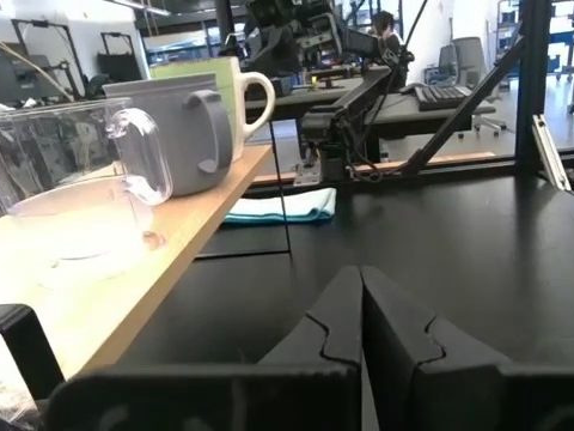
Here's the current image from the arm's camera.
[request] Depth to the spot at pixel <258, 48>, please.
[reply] Around 54.6 centimeters
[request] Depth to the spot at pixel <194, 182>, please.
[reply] Around 33.1 centimeters
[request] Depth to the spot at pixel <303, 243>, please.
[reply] Around 57.7 centimeters
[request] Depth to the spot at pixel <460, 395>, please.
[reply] Around 4.3 centimeters
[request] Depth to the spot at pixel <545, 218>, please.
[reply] Around 51.9 centimeters
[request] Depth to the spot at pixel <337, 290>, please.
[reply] Around 8.7 centimeters
